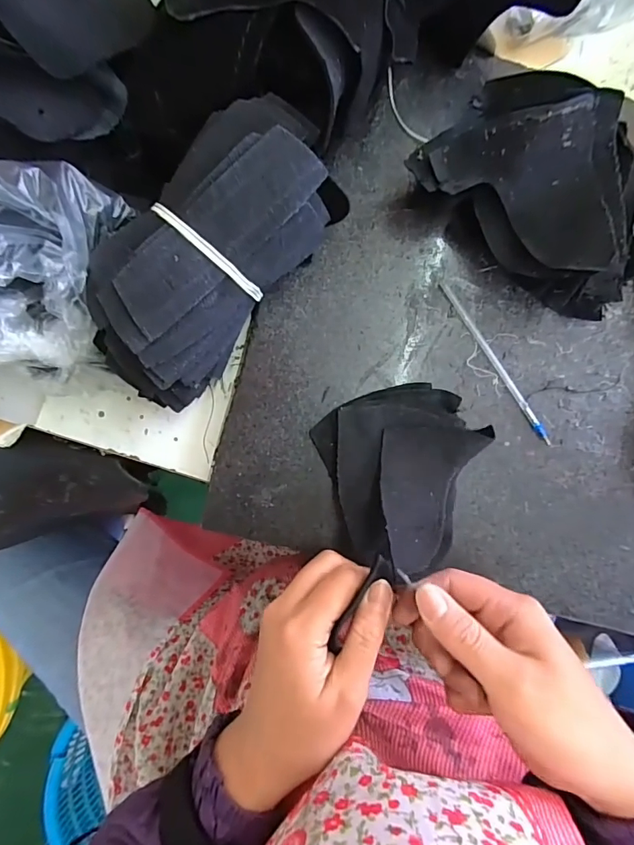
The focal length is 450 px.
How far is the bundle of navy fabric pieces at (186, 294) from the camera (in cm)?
25.5
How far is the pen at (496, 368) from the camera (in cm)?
29.6
